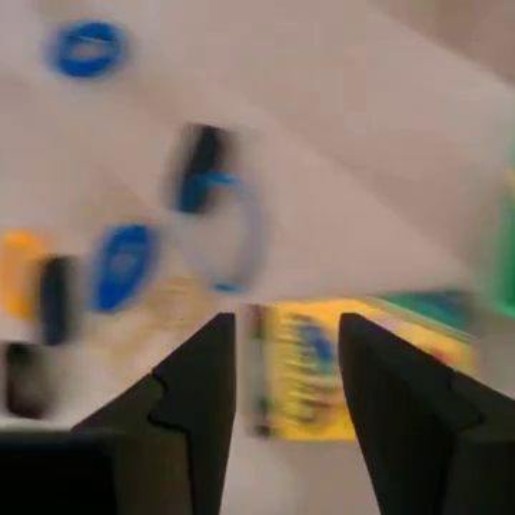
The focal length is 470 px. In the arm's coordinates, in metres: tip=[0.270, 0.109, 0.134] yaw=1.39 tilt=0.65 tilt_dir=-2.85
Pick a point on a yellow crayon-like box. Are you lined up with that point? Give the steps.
Yellow crayon-like box: at (298, 375)
Spot straight below the gripper: (361, 346)
Gap right in the picture ≈ -0.033 m
Gap up in the picture ≈ -0.015 m
Picture right, in the arm's axes = (cos(yaw), sin(yaw)) = (cos(1.39), sin(1.39)) = (0.180, 0.984)
Picture up, in the arm's axes = (-sin(yaw), cos(yaw)) = (-0.984, 0.180)
Move = gap right × picture right + gap up × picture up = -0.033 × (0.180, 0.984) + (-0.015) × (-0.984, 0.180) = (0.009, -0.035) m
New position = tip + move = (0.270, 0.109) + (0.009, -0.035) = (0.279, 0.074) m
Length of the move = √(0.009² + (-0.035)²) = 0.036 m
Lined up (within 0.02 m)? 0.036 ≥ 0.02, so no
